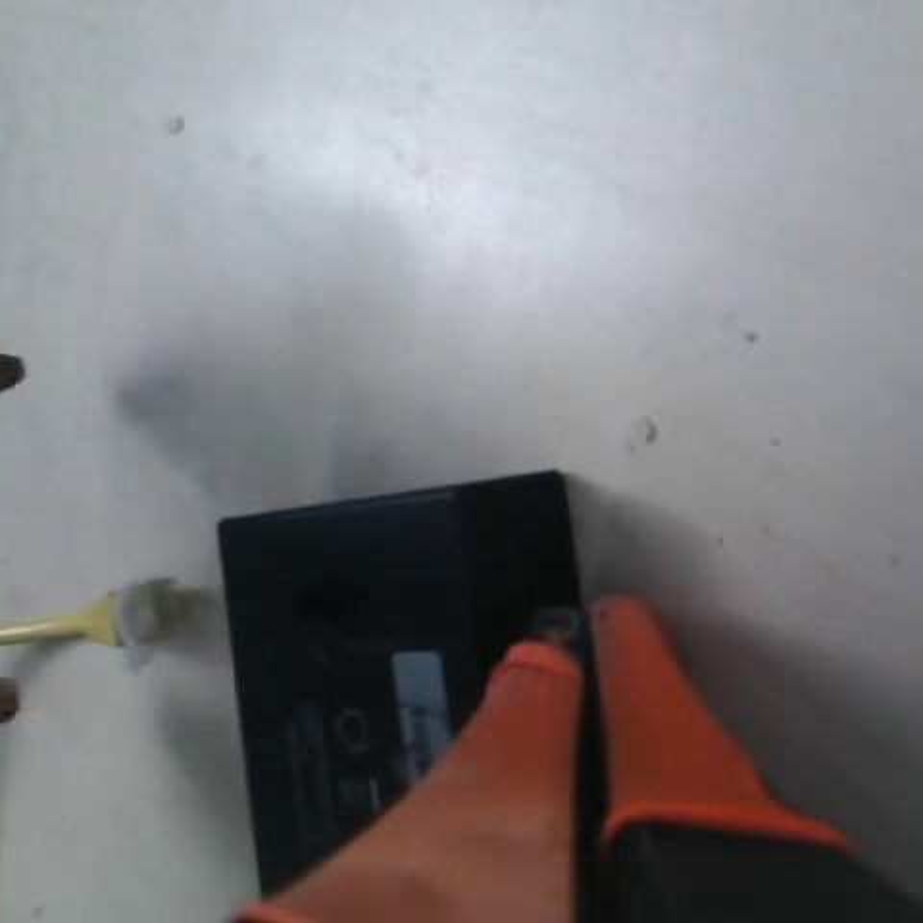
Forward distance along the gripper's pointing direction, fingertips to the black network box @ (350, 633) in inches? Format: JSON
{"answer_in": 0.3}

Which way to the black network box @ (350, 633) from the tool tip, left or right? Format: JSON
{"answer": "left"}

